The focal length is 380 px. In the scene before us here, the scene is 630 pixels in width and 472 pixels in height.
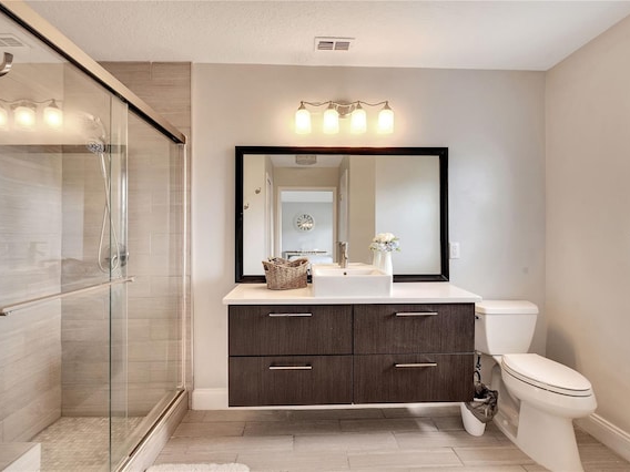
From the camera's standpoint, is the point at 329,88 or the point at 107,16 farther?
the point at 329,88

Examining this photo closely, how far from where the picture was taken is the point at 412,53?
229cm

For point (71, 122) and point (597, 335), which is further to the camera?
point (597, 335)

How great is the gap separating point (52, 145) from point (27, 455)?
1.26 m

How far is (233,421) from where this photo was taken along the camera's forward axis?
2283 mm

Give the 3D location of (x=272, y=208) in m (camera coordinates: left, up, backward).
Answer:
(0.28, 0.18, -2.45)

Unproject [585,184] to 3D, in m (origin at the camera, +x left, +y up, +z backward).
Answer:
(-1.55, 0.30, -2.16)

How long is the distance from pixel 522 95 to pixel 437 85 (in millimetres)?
574

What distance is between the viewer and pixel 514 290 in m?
2.50

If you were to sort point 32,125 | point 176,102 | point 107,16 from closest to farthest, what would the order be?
point 32,125
point 107,16
point 176,102

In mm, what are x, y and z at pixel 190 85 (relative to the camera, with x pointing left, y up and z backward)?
(801, 964, -2410)

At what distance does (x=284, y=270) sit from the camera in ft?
7.28

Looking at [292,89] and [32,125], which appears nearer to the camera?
[32,125]

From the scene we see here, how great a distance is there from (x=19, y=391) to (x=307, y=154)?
75.1 inches

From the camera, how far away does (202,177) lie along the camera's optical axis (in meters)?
2.43

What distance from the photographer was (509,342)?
2213mm

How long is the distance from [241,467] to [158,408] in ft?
2.08

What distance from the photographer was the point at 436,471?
1.80m

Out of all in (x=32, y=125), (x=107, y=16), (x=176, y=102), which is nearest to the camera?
(x=32, y=125)

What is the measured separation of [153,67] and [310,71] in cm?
100

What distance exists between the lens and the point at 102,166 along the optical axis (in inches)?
68.6

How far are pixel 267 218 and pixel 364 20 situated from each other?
1.25 meters

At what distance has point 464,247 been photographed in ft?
8.21
